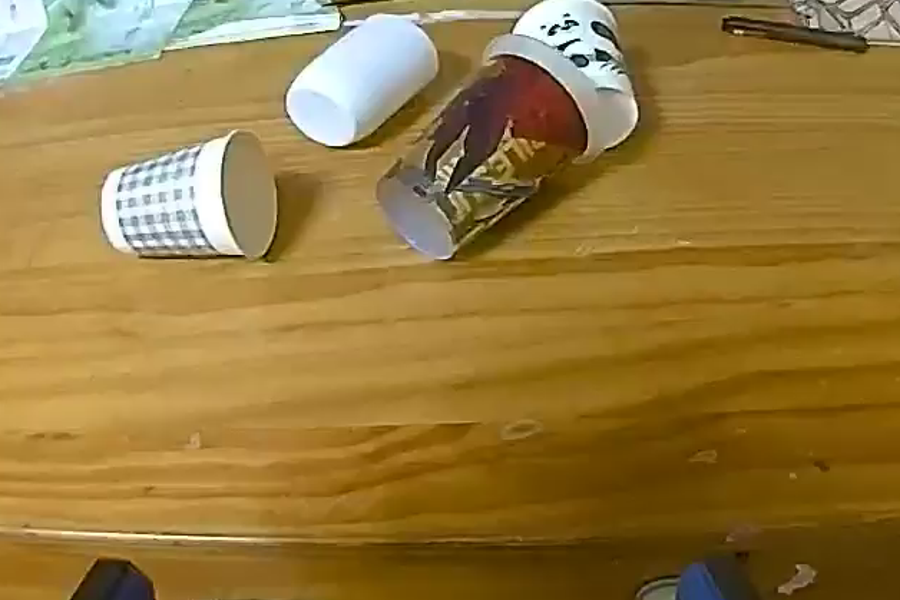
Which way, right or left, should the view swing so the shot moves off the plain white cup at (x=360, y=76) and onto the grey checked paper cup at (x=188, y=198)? left
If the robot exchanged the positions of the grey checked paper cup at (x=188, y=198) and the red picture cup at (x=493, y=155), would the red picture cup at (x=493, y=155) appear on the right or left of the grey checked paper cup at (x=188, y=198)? left
